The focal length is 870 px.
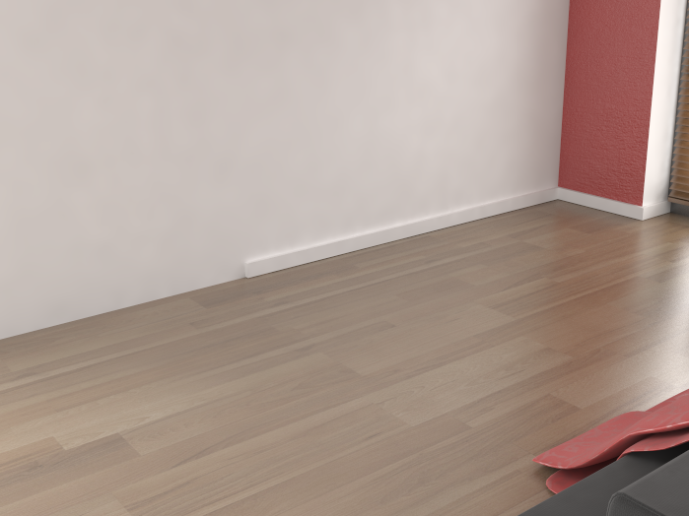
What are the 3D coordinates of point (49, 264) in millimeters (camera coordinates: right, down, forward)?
(-997, 21, 2947)

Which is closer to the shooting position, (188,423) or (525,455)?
(525,455)

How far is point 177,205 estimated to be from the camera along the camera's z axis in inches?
126

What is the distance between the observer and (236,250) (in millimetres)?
3404

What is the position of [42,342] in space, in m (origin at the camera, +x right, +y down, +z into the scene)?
(-1.00, 0.28, 2.89)

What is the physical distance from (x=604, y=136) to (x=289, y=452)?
2.68 m

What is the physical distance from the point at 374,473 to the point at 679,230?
2.44m

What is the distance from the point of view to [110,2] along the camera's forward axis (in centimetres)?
284

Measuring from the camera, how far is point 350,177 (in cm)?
366

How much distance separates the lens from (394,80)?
12.1 ft

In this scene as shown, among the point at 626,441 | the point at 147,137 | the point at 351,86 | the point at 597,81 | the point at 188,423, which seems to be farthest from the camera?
the point at 597,81

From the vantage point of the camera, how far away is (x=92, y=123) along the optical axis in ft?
9.54

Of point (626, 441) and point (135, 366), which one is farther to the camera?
point (135, 366)

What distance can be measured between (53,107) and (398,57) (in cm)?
149

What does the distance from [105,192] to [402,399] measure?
1.27 meters

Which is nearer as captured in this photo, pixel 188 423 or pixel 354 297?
pixel 188 423

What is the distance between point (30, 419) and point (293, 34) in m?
1.71

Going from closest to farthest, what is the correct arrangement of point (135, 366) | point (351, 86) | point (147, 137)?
point (135, 366) < point (147, 137) < point (351, 86)

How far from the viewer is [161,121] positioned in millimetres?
3063

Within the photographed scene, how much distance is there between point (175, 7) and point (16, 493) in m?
1.70

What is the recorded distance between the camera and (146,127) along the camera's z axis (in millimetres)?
3034

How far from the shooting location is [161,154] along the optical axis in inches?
122

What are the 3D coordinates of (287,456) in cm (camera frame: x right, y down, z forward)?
(-14, 50, 223)
